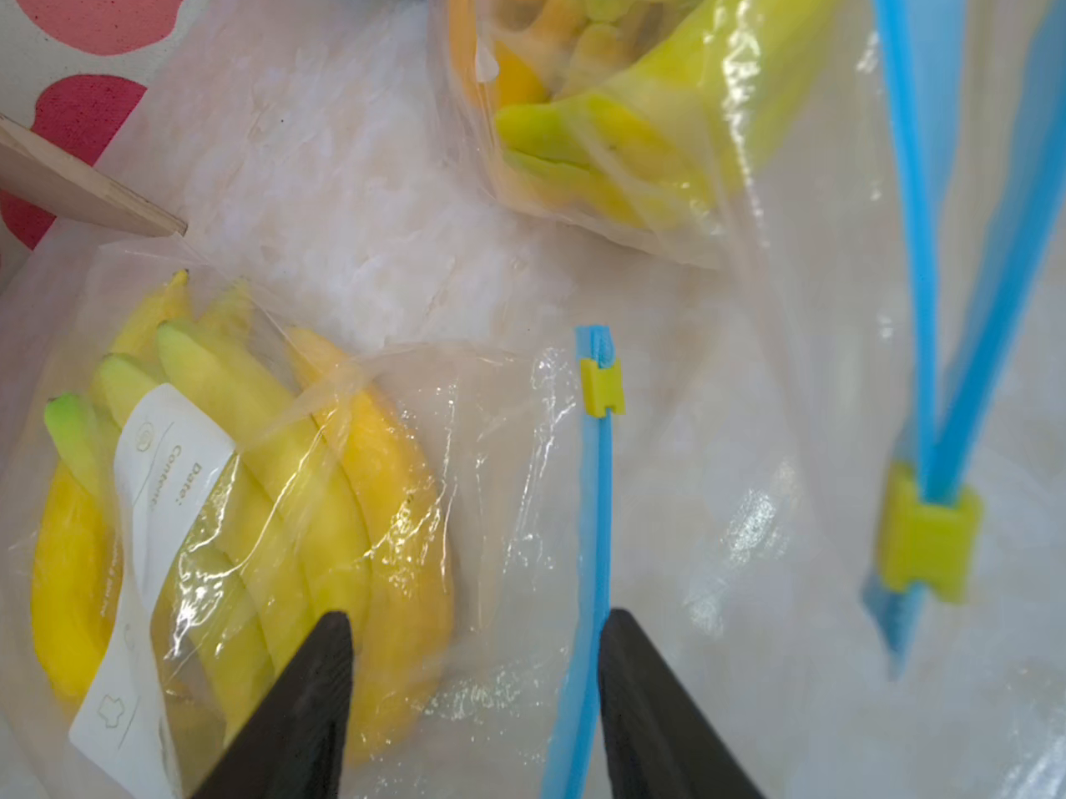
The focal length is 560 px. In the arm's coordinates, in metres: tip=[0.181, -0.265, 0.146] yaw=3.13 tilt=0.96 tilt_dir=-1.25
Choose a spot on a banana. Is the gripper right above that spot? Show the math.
Banana: pixel (208, 364)
Going straight down, the gripper lands at: (637, 608)
Offset right in the picture ≈ -0.156 m
Offset up in the picture ≈ 0.089 m
Picture right, in the arm's axes = (cos(yaw), sin(yaw)) = (cos(3.13), sin(3.13)) = (-1.000, 0.012)
Picture up, in the arm's axes = (-sin(yaw), cos(yaw)) = (-0.012, -1.000)
Move = offset right × picture right + offset up × picture up = -0.156 × (-1.000, 0.012) + 0.089 × (-0.012, -1.000) = (0.155, -0.091) m
Goal = tip + move = (0.181, -0.265) + (0.155, -0.091) = (0.336, -0.356) m
Length of the move = √(0.155² + (-0.091)²) = 0.180 m
Lined up (within 0.02 m)? 0.180 ≥ 0.02, so no
